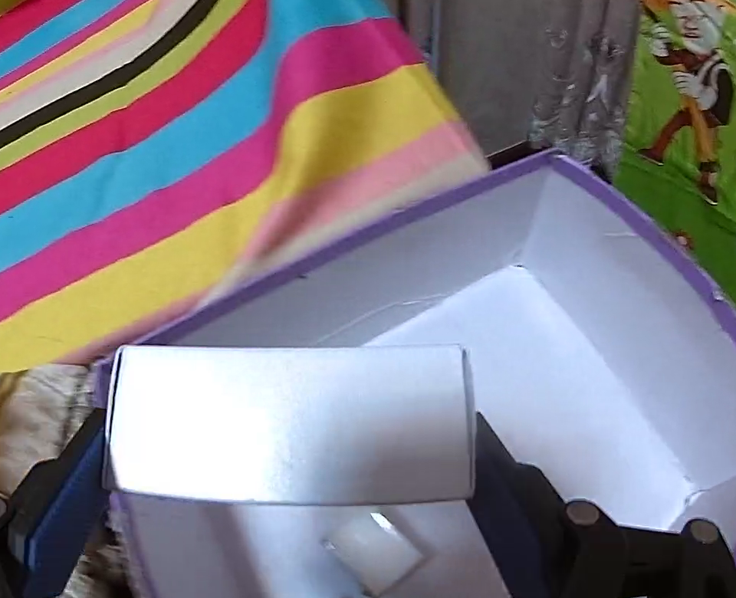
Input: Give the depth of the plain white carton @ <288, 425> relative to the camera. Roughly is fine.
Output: Roughly 10 cm.
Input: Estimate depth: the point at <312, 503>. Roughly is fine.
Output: Roughly 9 cm.
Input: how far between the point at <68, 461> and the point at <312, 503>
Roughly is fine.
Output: Roughly 5 cm.
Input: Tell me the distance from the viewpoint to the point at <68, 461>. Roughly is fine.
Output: Roughly 8 cm.
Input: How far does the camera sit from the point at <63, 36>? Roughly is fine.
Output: Roughly 43 cm.
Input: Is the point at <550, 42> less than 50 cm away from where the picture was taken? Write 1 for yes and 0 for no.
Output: 0
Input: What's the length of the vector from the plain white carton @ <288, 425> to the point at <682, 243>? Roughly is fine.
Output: Roughly 57 cm.
